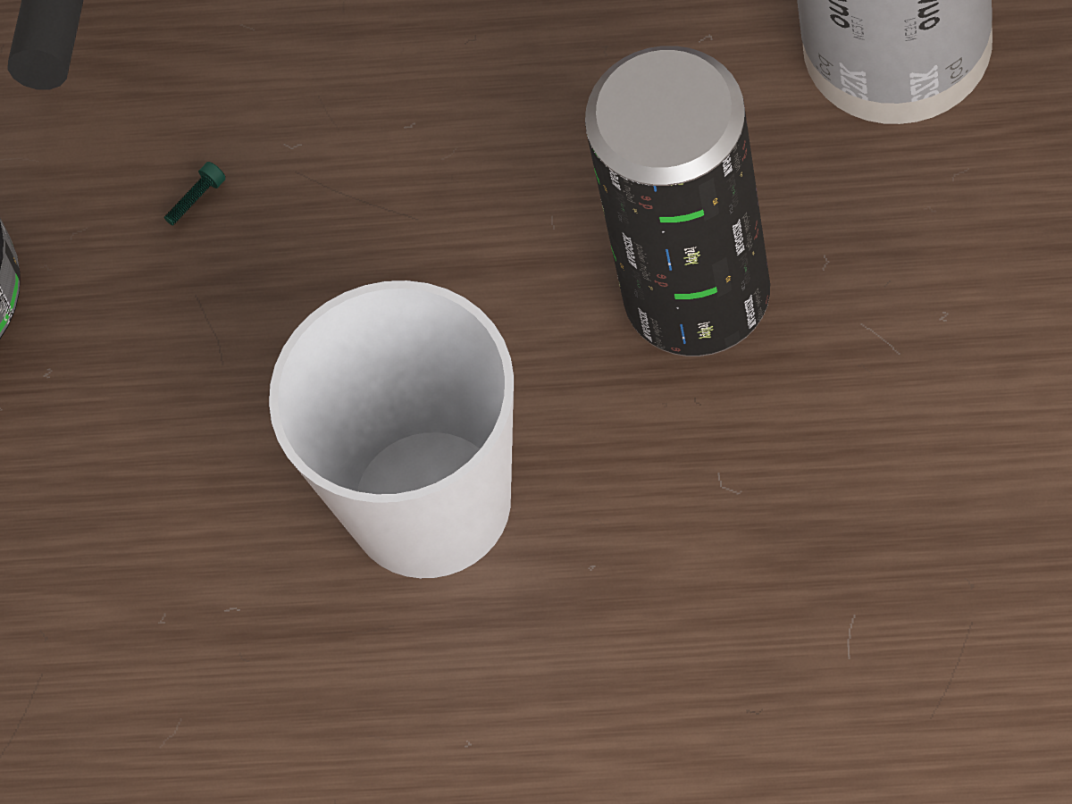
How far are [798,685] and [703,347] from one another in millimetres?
130

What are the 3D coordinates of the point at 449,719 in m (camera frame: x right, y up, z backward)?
(-0.030, -0.109, -1.396)

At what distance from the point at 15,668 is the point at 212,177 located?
0.200 meters

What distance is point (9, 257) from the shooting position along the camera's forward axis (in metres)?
1.474

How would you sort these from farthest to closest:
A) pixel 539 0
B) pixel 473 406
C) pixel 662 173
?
pixel 539 0 > pixel 473 406 > pixel 662 173

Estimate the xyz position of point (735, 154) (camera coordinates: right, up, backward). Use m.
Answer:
(0.066, 0.082, -1.338)

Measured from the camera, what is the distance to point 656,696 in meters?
1.391

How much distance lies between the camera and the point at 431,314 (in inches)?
54.25

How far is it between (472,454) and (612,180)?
13.9 centimetres

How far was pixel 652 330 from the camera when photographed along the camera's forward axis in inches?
56.43

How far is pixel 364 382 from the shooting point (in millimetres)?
1407

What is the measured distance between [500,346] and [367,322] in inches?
2.14

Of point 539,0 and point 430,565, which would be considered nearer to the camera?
point 430,565

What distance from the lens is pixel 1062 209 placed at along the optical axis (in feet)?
4.773

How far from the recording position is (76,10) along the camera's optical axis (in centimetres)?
146.8

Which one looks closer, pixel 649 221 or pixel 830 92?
pixel 649 221

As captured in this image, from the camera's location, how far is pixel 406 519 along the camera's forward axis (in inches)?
53.27
